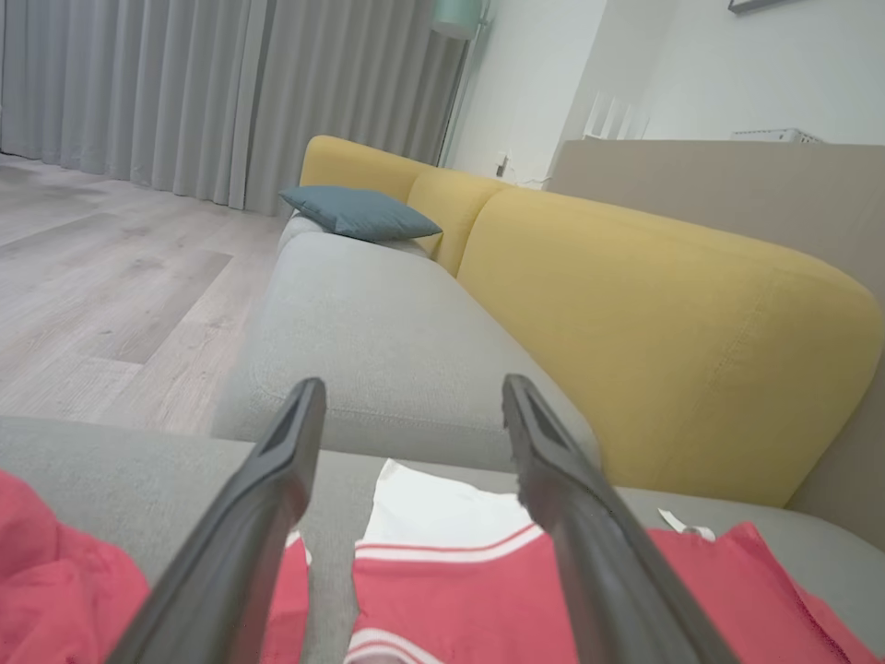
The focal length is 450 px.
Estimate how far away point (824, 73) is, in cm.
103.1
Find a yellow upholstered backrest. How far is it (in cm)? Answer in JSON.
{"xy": [702, 335], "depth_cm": 61.2}
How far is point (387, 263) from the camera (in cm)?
128.5
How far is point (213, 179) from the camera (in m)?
3.335
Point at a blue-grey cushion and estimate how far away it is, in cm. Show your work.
Pixel: (359, 213)
Edge pixels: (293, 207), (434, 222)
Size in pixels = √((434 − 293)² + (222 − 207)²) = 142 px
True size ≈ 54.2 cm
Depth = focal length × true size ÷ size in pixels = 450 × 54.2 ÷ 142 = 171.8 cm
